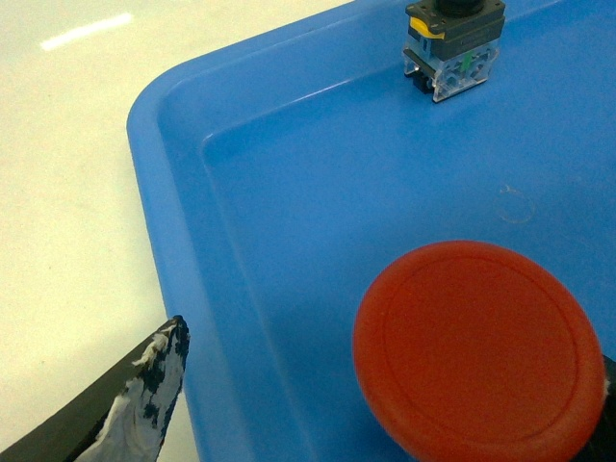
What's the range from the camera to the tray floor near [318, 183]?
Options: 17.6 centimeters | 32.4 centimeters
Answer: 17.6 centimeters
How far does the spot at [460, 345] lie from the point of view of this shot?
Options: 6.4 centimeters | 10.2 centimeters
Answer: 6.4 centimeters
So how far away from us is the spot at [541, 427] in this picture?
Options: 3.0 centimeters | 2.1 centimeters | 4.2 centimeters | 6.1 centimeters
Answer: 6.1 centimeters
Is it the spot at [129, 309] or the spot at [284, 141] that's farther from the camera?
Options: the spot at [284, 141] | the spot at [129, 309]
Answer: the spot at [284, 141]
